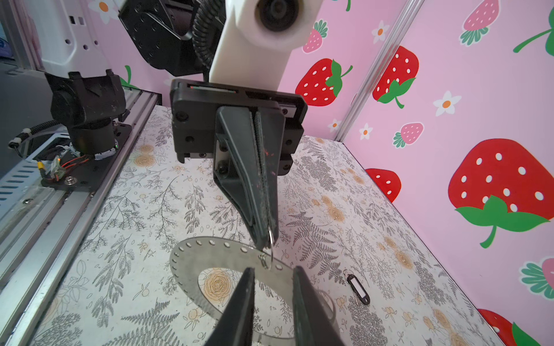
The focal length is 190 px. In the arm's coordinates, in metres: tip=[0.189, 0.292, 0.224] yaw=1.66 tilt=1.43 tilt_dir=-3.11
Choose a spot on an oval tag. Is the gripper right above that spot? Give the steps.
Oval tag: pixel (358, 289)
Spot straight below the gripper: below the image
Offset right in the image ≈ 0.238 m
Offset up in the image ≈ 0.116 m
Image right, in the arm's axes = (cos(yaw), sin(yaw)) = (cos(1.66), sin(1.66)) = (-0.089, 0.996)
Image up, in the arm's axes = (-sin(yaw), cos(yaw)) = (-0.996, -0.089)
Move = offset right * image right + offset up * image up = 0.238 * (-0.089, 0.996) + 0.116 * (-0.996, -0.089) = (-0.137, 0.227) m
Target = tip + move = (0.189, 0.292) + (-0.137, 0.227) = (0.052, 0.519) m
Distance to move = sqrt((-0.137)^2 + 0.227^2) = 0.265 m
Lined up (within 0.02 m)? 0.265 >= 0.02, so no
